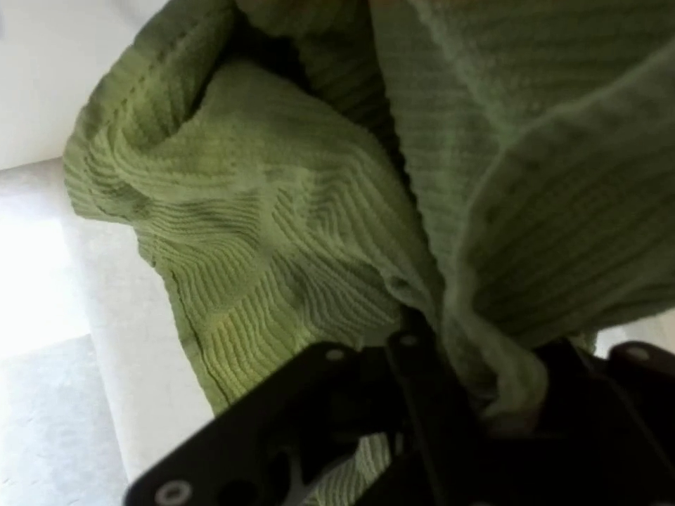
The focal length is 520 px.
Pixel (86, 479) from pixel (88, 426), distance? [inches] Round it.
roughly 1 in
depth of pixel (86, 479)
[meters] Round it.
roughly 0.31 m
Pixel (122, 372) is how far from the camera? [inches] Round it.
roughly 12 in
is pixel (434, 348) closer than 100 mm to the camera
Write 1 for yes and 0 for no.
0
